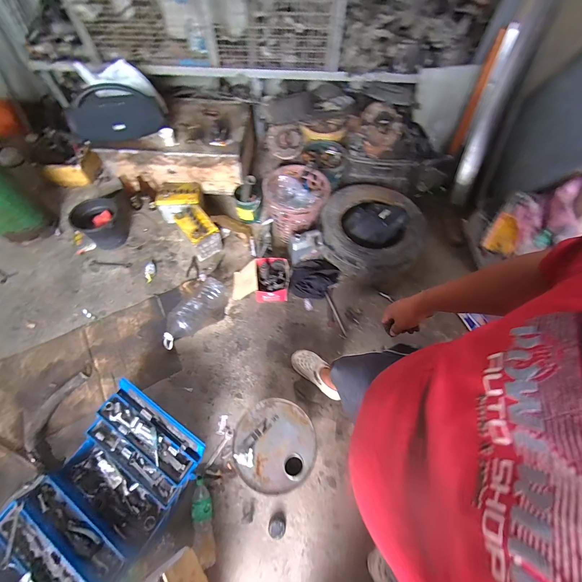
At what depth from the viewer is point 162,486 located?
103.4 cm

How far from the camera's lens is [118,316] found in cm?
147.1

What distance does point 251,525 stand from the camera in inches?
42.03

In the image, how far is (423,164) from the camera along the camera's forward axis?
1.886m

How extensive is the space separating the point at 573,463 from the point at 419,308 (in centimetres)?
45.3

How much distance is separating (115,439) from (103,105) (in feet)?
5.235

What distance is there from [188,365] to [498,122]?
8.386 ft

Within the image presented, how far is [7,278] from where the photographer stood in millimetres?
1588

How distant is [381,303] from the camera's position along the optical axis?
154.0cm

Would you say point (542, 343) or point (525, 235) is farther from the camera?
point (525, 235)

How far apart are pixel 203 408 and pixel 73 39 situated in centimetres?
218.0

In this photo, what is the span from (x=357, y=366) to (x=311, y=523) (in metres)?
0.792

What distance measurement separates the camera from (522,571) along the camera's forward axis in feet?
0.523

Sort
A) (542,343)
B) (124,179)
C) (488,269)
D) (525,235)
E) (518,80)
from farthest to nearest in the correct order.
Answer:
(518,80), (124,179), (525,235), (488,269), (542,343)

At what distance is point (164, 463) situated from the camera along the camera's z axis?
1026 millimetres

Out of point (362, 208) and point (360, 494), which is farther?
point (362, 208)

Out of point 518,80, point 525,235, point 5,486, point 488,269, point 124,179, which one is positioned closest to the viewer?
point 488,269

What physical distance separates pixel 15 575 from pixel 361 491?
1309 millimetres

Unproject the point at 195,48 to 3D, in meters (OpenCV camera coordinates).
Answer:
(-0.573, -1.457, 1.620)

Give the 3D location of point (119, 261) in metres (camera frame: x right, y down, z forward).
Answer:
(-1.044, -0.177, 1.645)

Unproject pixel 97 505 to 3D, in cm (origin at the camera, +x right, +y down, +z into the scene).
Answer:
(-77.2, 85.4, 107.6)

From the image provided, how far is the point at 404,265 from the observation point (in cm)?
151.9

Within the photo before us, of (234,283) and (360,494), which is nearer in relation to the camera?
(360,494)
